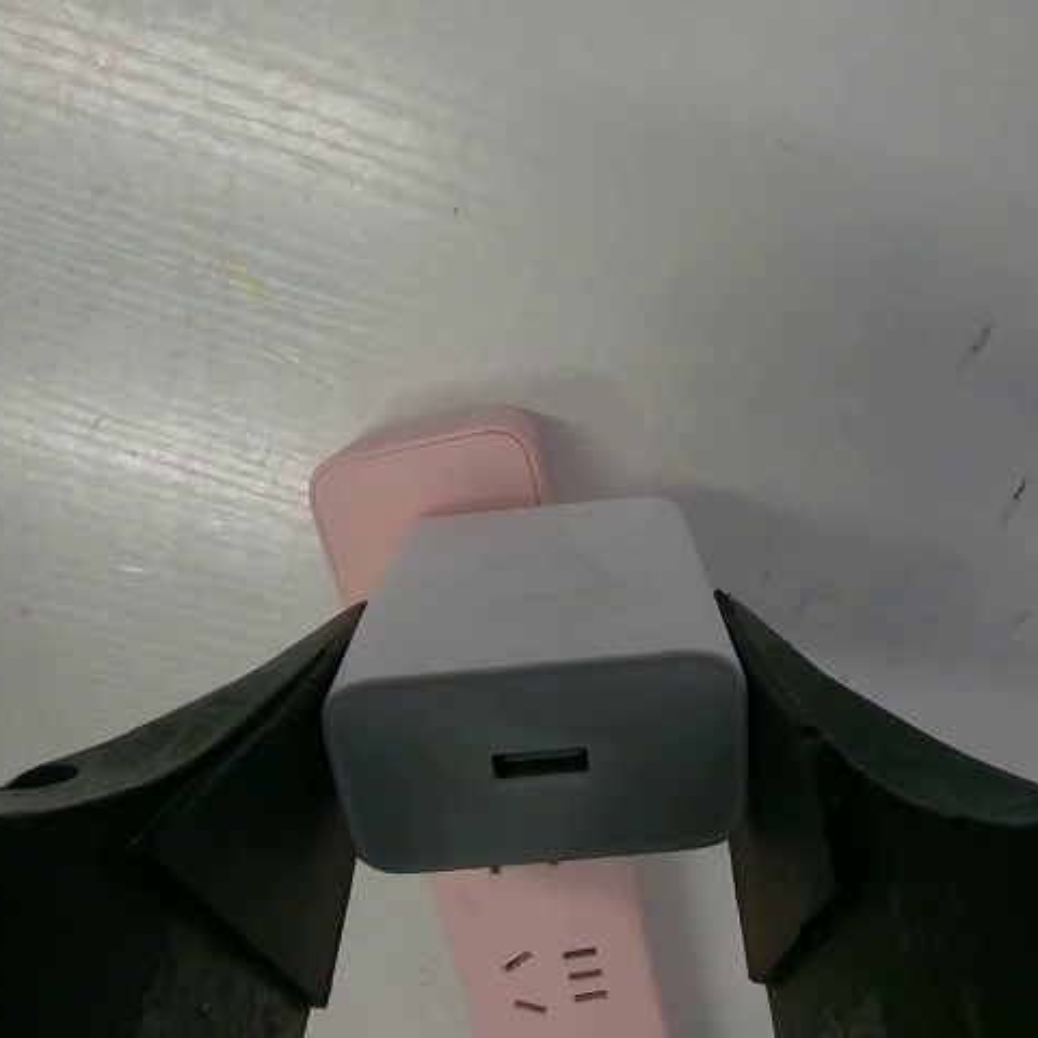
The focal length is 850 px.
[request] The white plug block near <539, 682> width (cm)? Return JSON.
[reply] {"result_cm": 5.2}
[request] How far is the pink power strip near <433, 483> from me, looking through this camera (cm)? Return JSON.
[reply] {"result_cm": 15.9}
